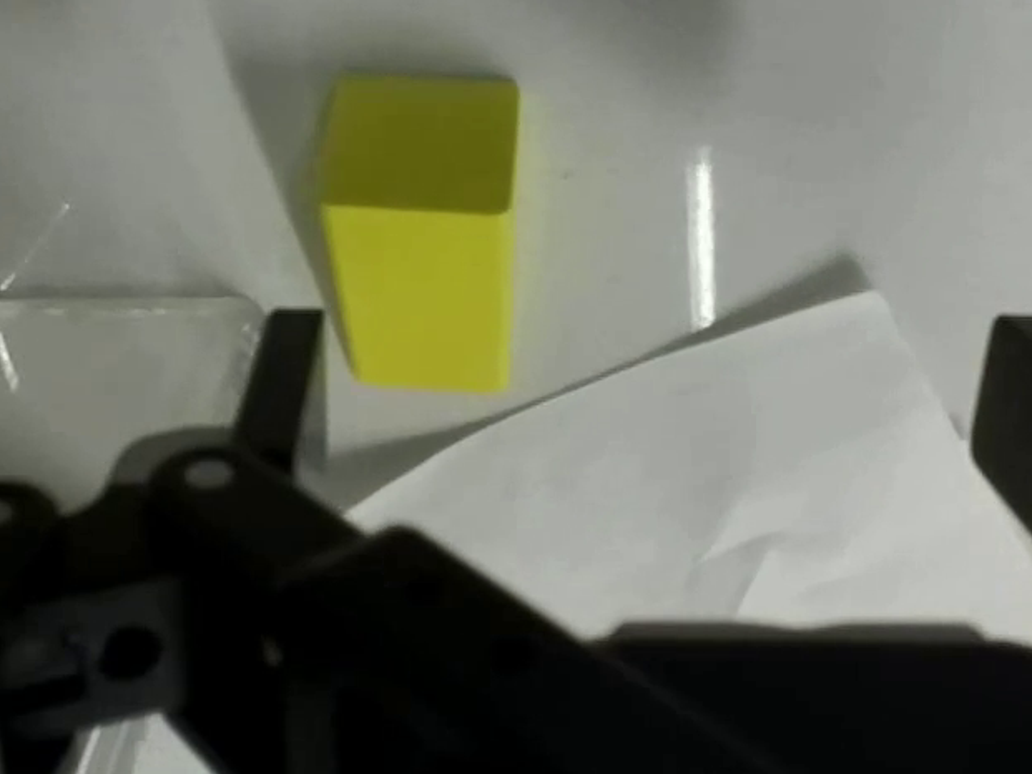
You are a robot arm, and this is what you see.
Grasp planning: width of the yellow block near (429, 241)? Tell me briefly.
Roughly 30 mm.
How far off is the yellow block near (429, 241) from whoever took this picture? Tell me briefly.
Around 190 mm.
